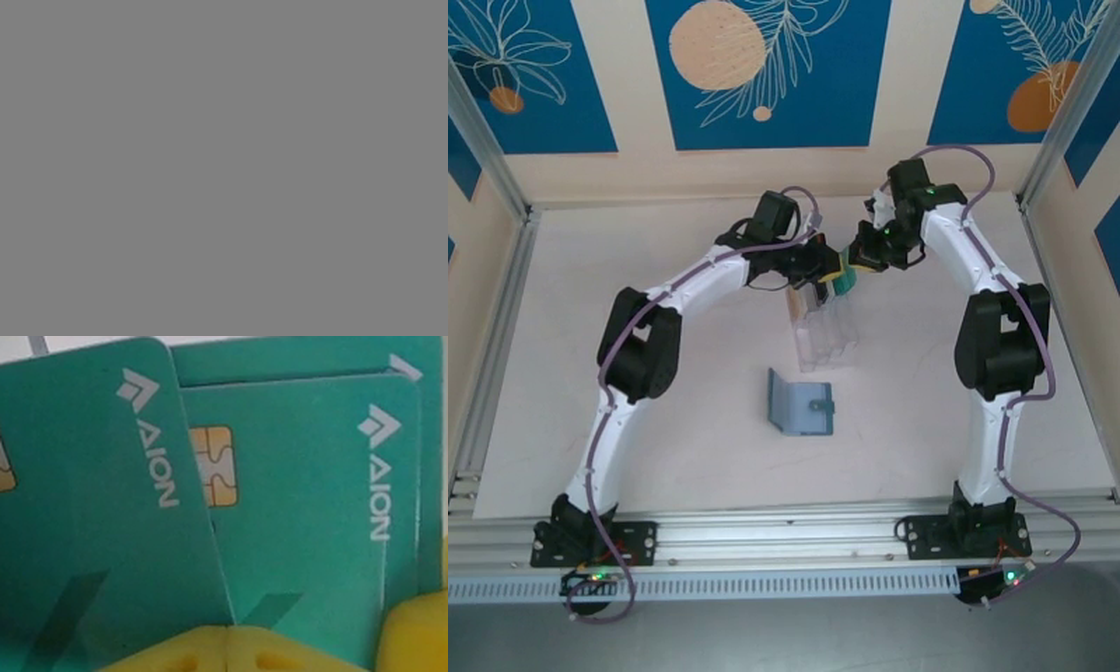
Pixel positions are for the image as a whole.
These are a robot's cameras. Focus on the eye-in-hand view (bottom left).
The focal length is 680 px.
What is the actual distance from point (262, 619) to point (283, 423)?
2.9 cm

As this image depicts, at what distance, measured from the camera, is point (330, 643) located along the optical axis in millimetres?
96

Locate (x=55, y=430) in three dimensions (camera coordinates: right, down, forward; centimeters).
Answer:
(-1.9, -0.8, 7.7)

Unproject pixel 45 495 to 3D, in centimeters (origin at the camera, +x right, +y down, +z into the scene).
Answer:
(-2.1, -0.1, 8.1)

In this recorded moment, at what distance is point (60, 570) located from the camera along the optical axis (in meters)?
0.087

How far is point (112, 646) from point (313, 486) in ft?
0.113

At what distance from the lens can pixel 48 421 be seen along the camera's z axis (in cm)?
7.6

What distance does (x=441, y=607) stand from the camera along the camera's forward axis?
0.088 metres

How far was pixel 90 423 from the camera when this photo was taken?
7.6 centimetres

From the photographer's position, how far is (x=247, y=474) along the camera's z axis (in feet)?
0.270

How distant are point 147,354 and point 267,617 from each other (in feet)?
0.133

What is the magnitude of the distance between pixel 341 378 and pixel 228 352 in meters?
0.013

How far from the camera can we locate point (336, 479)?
0.083m

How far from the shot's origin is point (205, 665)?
0.266 feet

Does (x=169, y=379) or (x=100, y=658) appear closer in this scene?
(x=169, y=379)

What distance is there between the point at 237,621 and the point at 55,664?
2.5cm

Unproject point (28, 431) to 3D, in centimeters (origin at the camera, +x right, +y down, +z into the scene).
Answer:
(-2.2, -0.8, 7.7)

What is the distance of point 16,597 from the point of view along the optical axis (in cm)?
8.9
